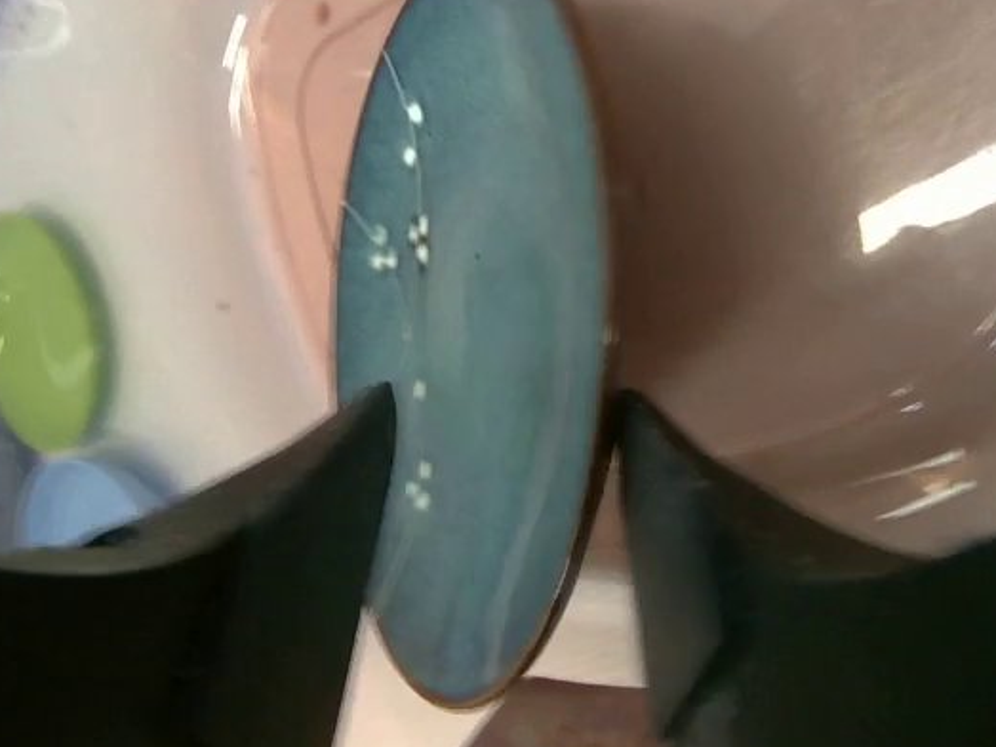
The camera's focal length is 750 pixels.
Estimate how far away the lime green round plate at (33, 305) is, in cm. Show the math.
Real size ≈ 15.0 cm
Edges: (9, 214), (67, 447)
Size in pixels = √((67 − 9)² + (447 − 214)²) = 240 px
Distance = focal length × real size ÷ size in pixels = 750 × 15.0 ÷ 240 = 46.9 cm
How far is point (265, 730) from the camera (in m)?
0.08
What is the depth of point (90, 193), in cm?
42.5
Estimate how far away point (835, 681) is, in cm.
5.2
